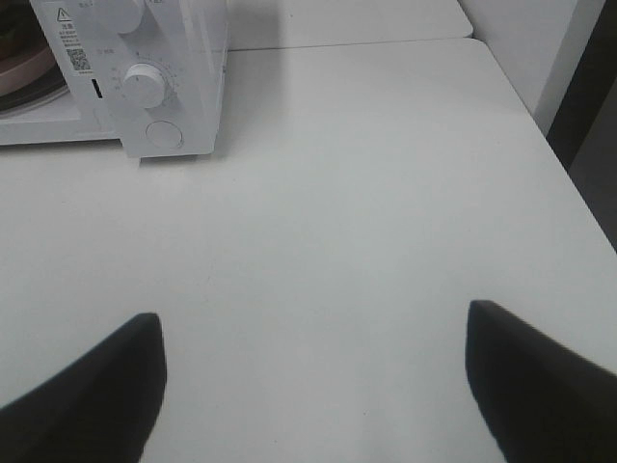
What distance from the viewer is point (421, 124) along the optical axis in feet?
1.874

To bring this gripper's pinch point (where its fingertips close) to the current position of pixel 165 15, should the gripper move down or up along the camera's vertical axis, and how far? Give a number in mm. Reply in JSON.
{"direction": "up", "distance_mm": 197}

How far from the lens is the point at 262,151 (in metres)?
0.543

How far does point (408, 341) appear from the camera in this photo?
1.262 feet

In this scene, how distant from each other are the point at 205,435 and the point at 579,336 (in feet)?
0.971

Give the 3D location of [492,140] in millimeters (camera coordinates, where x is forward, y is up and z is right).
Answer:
(549, 84, 207)

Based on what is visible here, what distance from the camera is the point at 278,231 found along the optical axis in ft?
1.523

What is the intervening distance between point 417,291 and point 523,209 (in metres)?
0.150

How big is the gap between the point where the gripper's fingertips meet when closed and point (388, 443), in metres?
0.254

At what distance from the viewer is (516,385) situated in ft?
0.322

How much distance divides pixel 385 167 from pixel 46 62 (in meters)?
0.384

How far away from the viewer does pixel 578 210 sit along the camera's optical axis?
475 millimetres

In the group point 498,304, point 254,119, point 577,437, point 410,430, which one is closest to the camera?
point 577,437

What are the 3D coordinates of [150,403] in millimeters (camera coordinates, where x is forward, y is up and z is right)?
(109, -42, -36)

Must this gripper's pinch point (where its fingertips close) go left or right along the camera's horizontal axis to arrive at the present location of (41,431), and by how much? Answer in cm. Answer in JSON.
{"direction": "left", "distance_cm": 3.8}

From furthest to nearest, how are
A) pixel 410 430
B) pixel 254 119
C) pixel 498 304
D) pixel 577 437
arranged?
pixel 254 119, pixel 498 304, pixel 410 430, pixel 577 437

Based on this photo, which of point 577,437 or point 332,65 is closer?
point 577,437

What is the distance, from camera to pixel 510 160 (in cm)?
52.6

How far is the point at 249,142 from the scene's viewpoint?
0.555 m

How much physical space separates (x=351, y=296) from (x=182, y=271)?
153mm

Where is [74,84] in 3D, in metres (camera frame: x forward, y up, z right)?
(0.447, 0.119, -0.215)

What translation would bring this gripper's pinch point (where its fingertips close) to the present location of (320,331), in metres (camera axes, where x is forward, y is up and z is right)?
(0.271, -0.063, 0.009)

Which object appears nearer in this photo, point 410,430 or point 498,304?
point 410,430

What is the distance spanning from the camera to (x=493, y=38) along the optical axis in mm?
667

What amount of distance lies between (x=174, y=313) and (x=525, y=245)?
320 mm

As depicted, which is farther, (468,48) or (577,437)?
(468,48)

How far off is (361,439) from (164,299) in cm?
19.7
